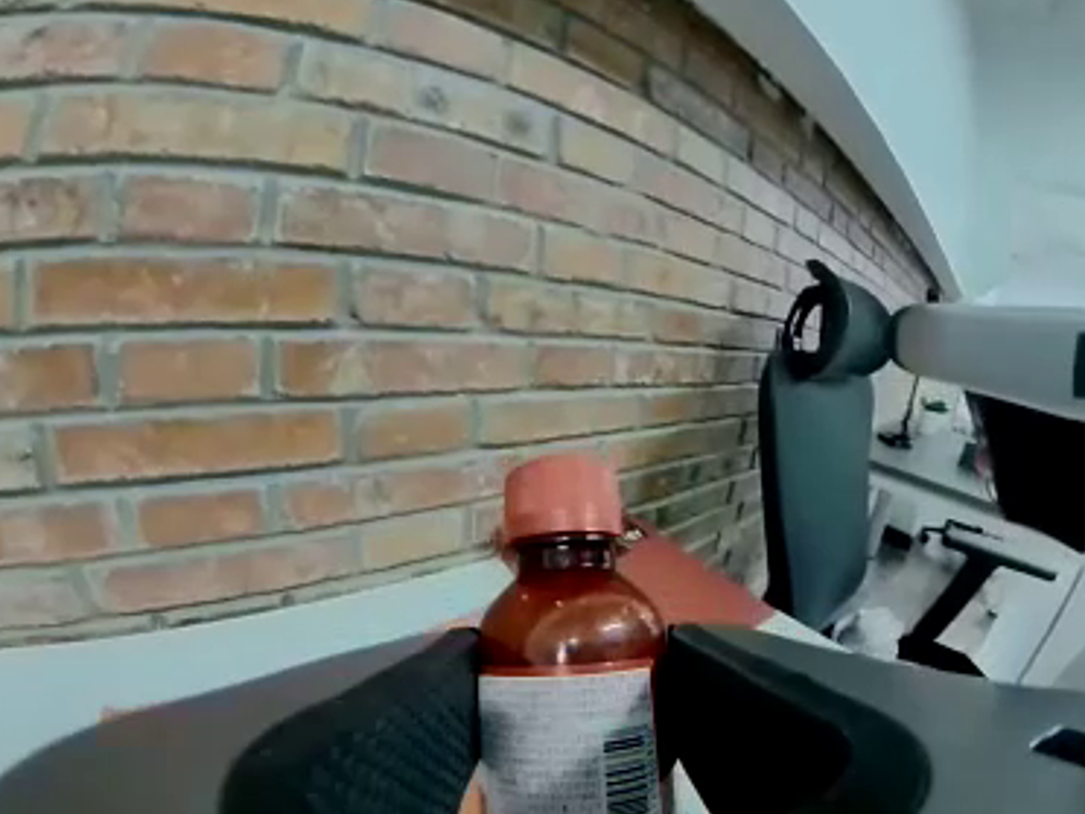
Prompt: From where this photo was taken, how far away is the lid? No need to be exact.
Response: approx. 10 cm

